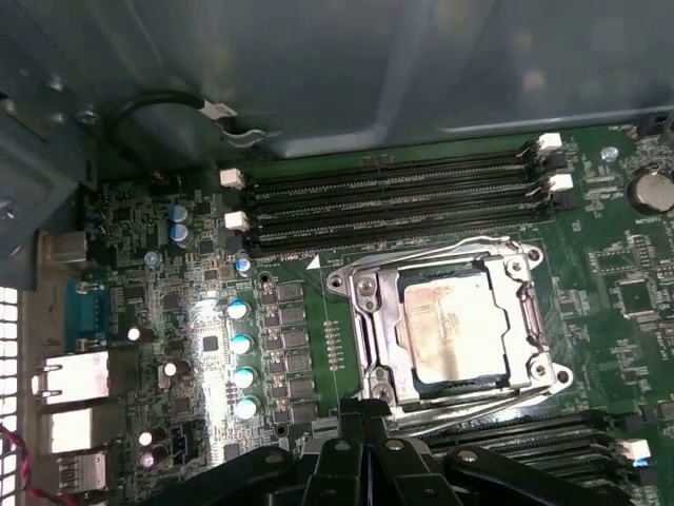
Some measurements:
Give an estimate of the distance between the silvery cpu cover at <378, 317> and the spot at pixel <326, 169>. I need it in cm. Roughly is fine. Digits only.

8

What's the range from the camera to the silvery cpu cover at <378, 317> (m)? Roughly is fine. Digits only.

0.18

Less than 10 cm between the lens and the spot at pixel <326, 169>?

No.

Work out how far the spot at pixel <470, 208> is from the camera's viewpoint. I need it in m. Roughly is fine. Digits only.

0.20

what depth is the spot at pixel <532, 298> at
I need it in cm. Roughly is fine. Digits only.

19

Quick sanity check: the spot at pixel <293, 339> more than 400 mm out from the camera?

No.

